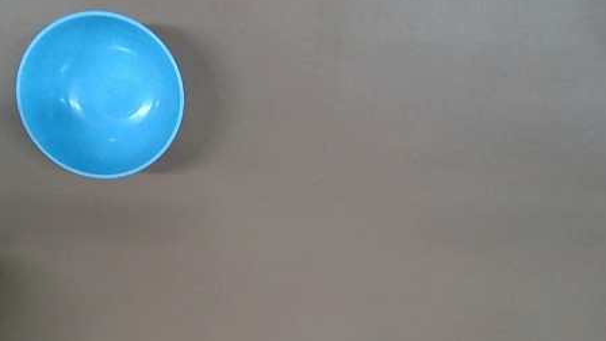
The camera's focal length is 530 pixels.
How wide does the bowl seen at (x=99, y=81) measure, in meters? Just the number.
0.134
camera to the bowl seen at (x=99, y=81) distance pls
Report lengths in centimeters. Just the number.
46.5
